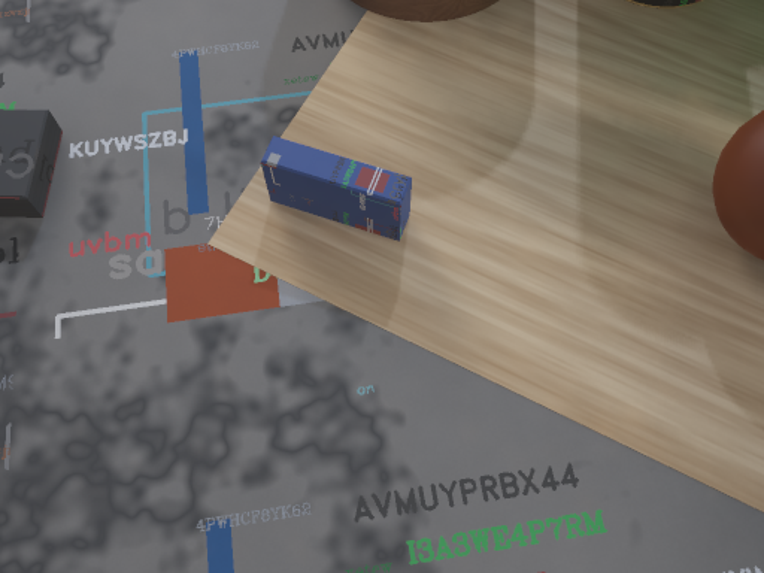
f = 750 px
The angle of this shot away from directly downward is 24°.
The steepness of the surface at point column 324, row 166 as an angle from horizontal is 0°.
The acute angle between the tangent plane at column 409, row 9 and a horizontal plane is 85°.
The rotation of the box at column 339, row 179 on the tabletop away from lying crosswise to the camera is 20°.
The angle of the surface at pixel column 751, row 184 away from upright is 25°.
